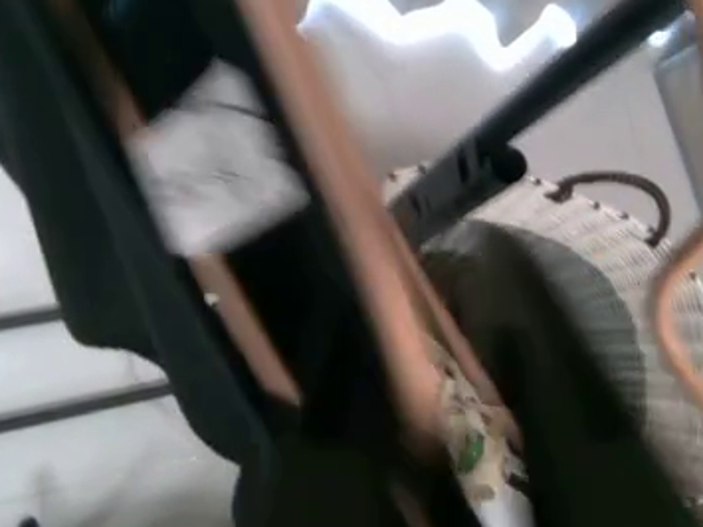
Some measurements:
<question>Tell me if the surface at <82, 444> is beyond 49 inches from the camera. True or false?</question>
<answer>false</answer>
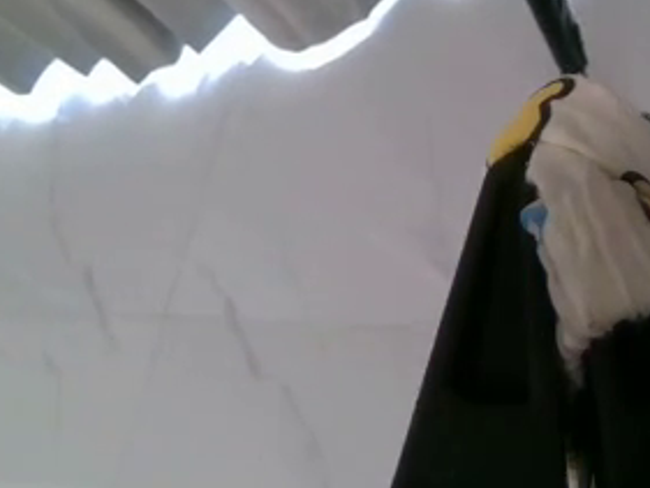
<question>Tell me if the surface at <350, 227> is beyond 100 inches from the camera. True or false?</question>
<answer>false</answer>
